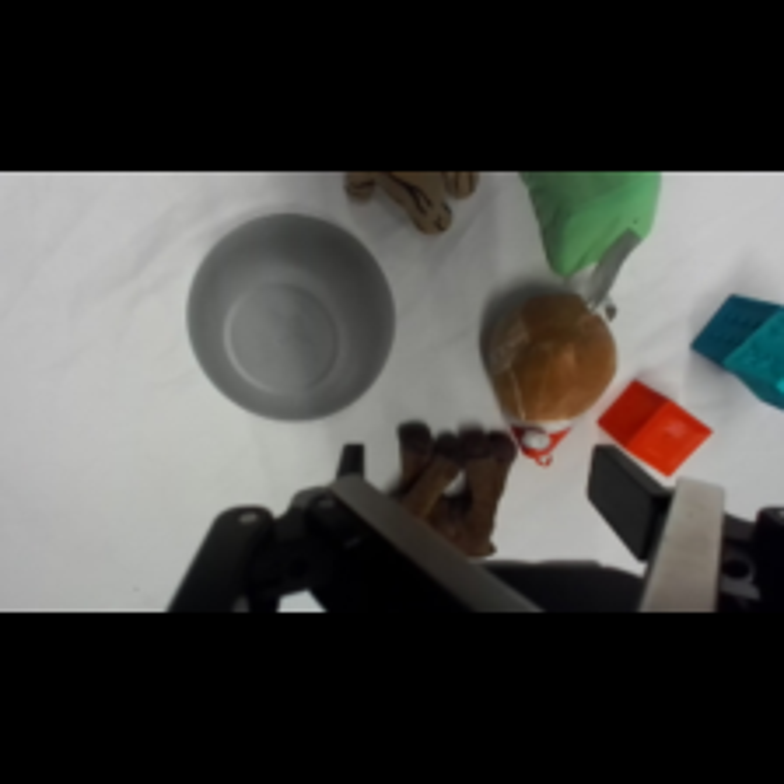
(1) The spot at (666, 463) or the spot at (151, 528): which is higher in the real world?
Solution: spot at (666, 463)
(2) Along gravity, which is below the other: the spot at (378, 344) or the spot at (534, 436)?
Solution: spot at (378, 344)
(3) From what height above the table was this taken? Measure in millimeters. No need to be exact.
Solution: 370
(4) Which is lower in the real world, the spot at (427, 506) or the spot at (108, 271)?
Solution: spot at (108, 271)
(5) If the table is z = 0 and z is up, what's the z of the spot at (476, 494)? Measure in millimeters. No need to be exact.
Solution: 34
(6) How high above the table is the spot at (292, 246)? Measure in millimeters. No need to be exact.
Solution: 41
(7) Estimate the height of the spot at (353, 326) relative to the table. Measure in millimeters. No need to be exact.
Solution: 50
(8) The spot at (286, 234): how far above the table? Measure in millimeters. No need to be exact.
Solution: 34
